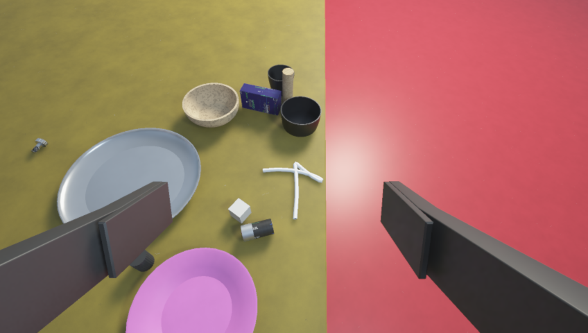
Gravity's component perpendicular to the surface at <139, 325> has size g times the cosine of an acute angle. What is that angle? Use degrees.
29

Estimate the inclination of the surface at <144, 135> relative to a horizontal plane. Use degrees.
24

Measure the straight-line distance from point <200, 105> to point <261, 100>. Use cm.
14.1

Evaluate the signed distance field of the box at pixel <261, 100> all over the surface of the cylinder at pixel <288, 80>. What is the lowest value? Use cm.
1.2

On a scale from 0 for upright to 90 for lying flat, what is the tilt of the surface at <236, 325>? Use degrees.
63

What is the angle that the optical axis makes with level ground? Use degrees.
55

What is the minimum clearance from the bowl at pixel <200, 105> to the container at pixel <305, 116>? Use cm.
9.1

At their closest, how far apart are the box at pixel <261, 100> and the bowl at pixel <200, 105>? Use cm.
0.6

